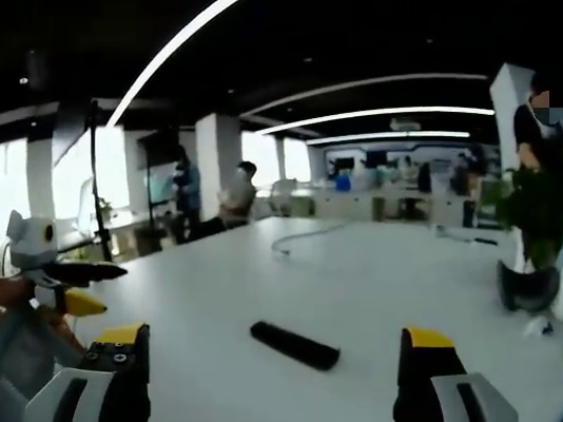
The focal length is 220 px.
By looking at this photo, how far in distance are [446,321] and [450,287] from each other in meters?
0.138

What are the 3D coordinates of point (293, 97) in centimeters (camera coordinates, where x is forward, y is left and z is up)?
(361.4, -23.0, 202.2)

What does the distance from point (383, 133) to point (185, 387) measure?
5.693 m

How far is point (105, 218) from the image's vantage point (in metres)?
2.219

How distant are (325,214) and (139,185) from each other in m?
3.111

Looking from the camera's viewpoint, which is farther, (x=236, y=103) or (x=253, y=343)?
(x=236, y=103)

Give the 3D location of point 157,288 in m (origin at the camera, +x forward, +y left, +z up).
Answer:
(0.491, 0.321, -0.199)

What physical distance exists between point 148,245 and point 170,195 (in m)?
0.585

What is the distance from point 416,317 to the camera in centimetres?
31.0

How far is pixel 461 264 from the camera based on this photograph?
18.26 inches

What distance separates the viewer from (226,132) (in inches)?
152.46

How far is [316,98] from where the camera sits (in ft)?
12.769

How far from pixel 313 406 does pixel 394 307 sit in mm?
254

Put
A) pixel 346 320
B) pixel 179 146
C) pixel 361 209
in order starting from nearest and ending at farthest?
pixel 346 320
pixel 179 146
pixel 361 209

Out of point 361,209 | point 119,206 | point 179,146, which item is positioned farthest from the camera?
point 119,206

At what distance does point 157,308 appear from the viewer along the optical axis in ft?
1.296

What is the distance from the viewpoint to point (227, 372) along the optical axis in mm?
236

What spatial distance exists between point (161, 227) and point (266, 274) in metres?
1.999

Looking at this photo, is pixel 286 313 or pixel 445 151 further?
pixel 445 151

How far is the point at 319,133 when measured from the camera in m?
5.329

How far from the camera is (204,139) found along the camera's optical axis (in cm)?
387.6

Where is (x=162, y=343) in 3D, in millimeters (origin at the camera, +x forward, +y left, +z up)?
(285, 196, -219)

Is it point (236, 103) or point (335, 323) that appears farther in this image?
point (236, 103)
